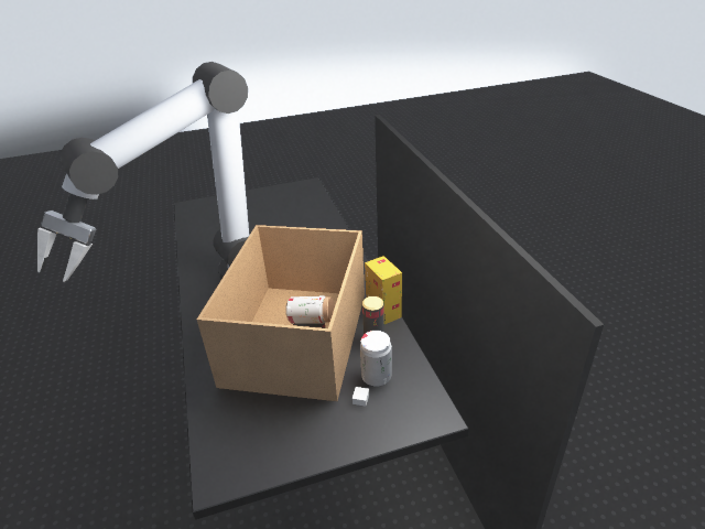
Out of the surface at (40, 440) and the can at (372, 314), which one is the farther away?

The surface at (40, 440).

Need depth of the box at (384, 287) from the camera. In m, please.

1.35 m.

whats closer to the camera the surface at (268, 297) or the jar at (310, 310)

The jar at (310, 310).

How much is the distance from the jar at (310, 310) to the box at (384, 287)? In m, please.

0.21 m.

